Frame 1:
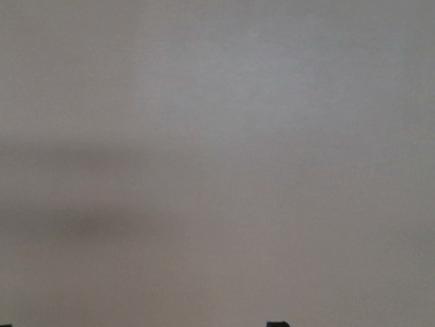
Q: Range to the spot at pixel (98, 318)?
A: about 56.8 cm
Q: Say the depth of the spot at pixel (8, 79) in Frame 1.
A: about 51.0 cm
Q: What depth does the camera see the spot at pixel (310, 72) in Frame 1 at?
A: about 54.5 cm
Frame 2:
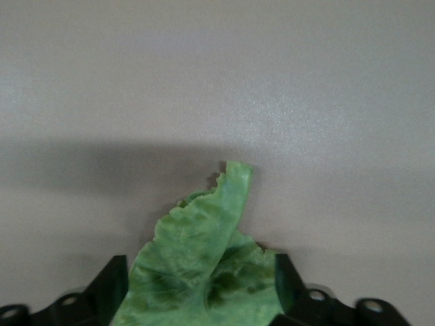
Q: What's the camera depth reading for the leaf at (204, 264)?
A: about 15.1 cm
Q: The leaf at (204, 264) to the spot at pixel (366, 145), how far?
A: about 12.0 cm
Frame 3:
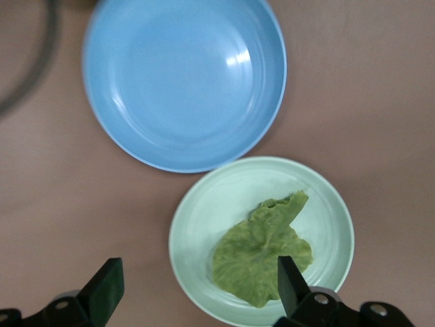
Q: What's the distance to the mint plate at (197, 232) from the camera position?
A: about 27.0 cm
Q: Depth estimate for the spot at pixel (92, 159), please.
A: about 27.2 cm
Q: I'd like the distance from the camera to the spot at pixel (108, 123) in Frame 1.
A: about 53.0 cm
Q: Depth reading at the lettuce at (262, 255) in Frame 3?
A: about 26.7 cm
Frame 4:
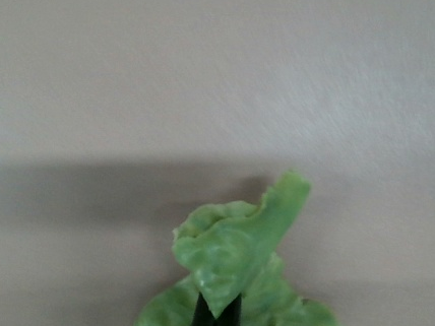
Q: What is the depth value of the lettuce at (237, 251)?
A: about 14.0 cm
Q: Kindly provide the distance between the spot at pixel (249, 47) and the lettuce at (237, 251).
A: about 8.1 cm
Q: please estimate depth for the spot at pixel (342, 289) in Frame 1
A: about 59.3 cm
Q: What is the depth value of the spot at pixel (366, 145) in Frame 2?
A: about 15.8 cm
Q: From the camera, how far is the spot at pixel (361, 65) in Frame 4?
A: about 15.6 cm
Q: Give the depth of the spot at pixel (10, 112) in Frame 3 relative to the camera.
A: about 26.7 cm
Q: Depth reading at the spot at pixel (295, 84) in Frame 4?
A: about 15.8 cm
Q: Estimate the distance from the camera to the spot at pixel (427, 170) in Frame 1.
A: about 57.8 cm
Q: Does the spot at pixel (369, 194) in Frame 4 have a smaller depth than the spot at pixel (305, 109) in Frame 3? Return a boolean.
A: true
